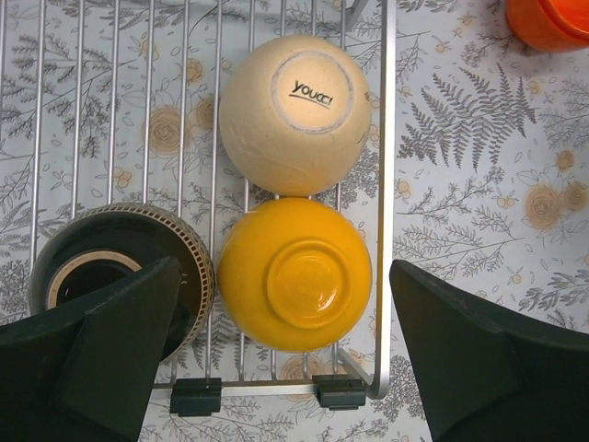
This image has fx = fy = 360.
**Question:** Need to know the nearer one: pixel [575, 230] or pixel [166, 193].
**Answer:** Pixel [166, 193]

**Question:** Need to know the nearer one: pixel [317, 243] or pixel [233, 428].
**Answer:** Pixel [317, 243]

**Question:** Need to know the nearer one: pixel [202, 287] or pixel [210, 56].
**Answer:** Pixel [202, 287]

**Question:** Quick one: depth of pixel [484, 349]?
**Answer:** 7.9 centimeters

